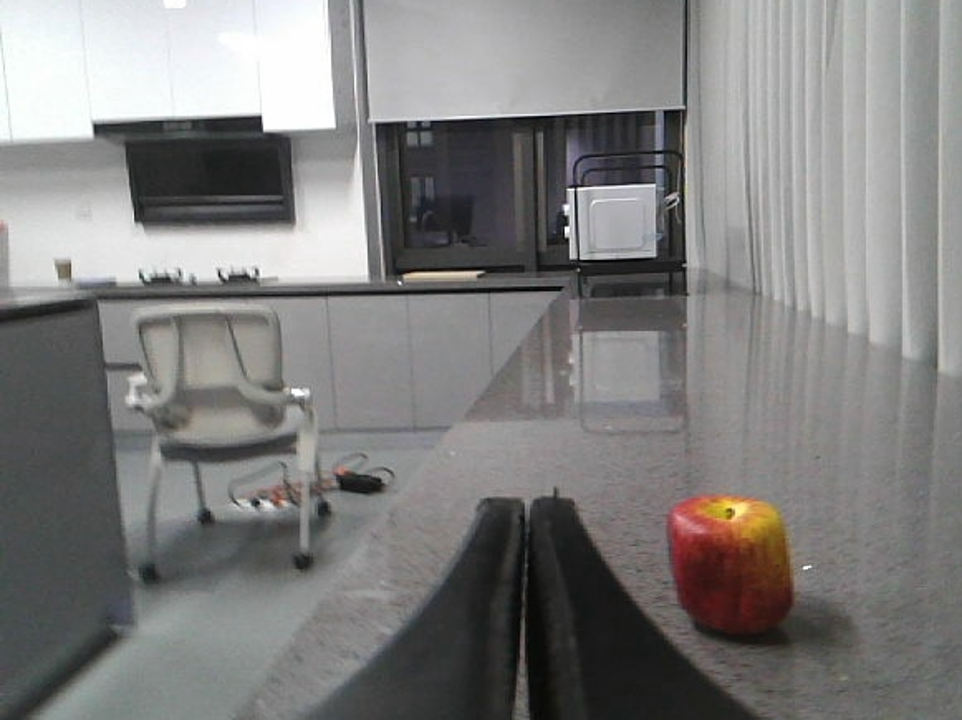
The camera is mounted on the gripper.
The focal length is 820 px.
### Jaw opening for the apple, in centimetres?
about 6.2 centimetres

### Looking at this photo, what's the depth of the pale wheeled chair, in centimetres?
about 259.6 centimetres

### What's the depth of the speckled grey counter in this frame, in centimetres?
about 57.8 centimetres

### how far the apple from the speckled grey counter
(in centimetres)
about 23.9 centimetres

